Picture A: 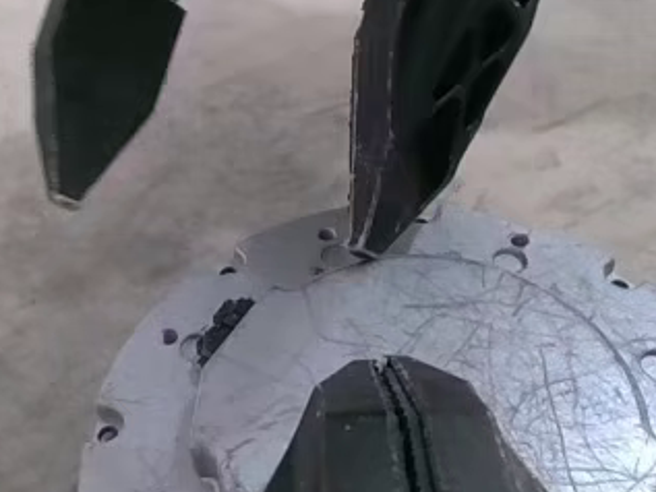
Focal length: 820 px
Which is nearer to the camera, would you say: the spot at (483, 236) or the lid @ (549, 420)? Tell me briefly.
The lid @ (549, 420), it seems.
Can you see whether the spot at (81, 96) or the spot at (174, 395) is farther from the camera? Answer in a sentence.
The spot at (81, 96), it's more distant.
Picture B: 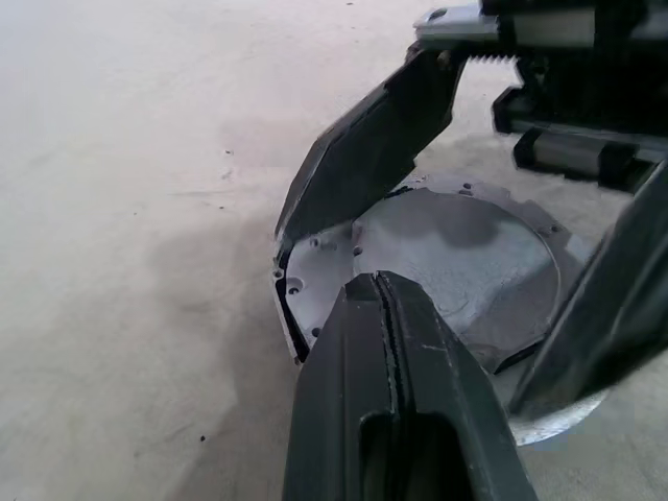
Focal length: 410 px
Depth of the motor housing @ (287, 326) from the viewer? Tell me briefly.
Approximately 11 centimetres.
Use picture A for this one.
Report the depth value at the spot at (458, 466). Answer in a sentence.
The camera is 7 centimetres from the spot at (458, 466).
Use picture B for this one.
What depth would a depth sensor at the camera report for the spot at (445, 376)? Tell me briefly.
6 centimetres.
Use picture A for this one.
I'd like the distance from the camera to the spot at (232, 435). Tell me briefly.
Somewhere near 11 centimetres.
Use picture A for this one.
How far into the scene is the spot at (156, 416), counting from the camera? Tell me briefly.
Roughly 12 centimetres from the viewpoint.
